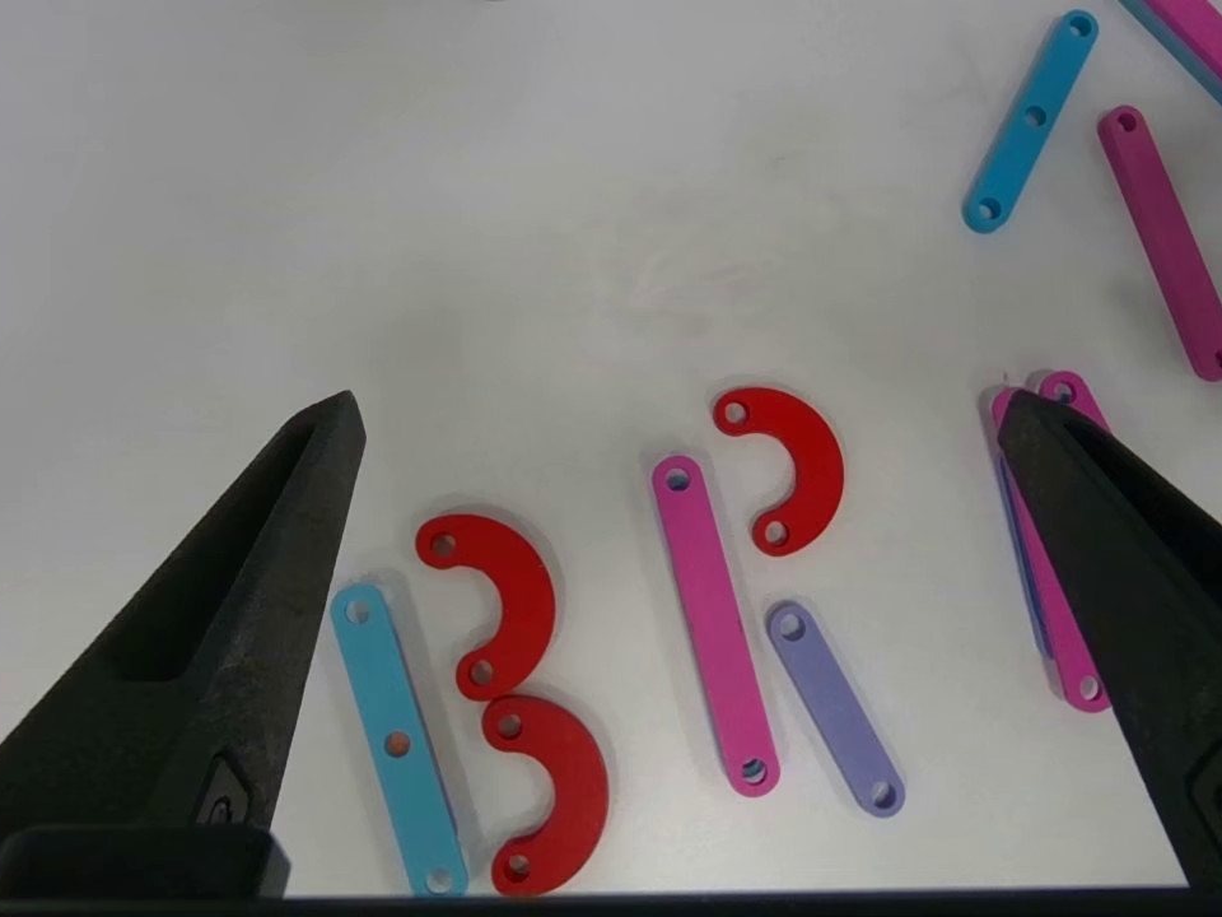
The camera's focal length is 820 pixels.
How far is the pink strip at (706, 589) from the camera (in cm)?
31.0
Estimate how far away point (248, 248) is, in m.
0.34
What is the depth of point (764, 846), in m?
0.31
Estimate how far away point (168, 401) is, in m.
0.33
